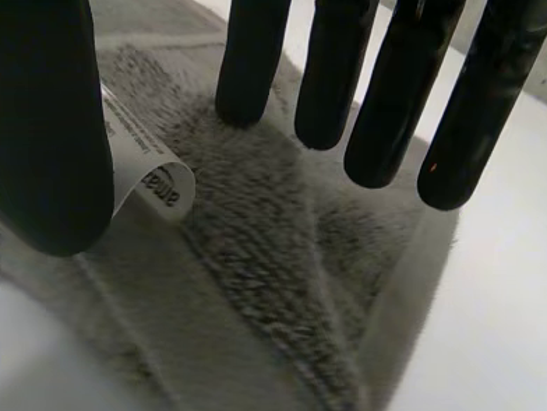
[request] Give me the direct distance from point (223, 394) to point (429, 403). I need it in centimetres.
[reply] My estimate is 6.5 cm.
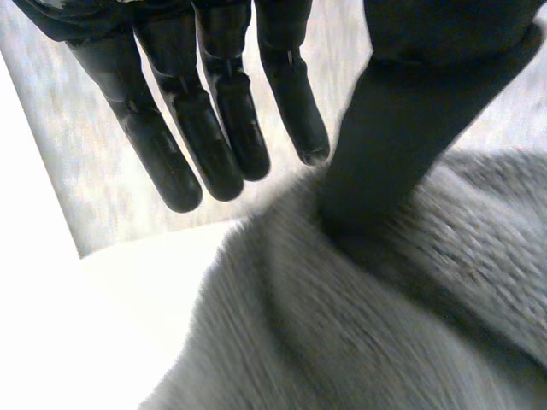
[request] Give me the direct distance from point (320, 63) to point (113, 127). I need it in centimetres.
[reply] My estimate is 40.5 cm.
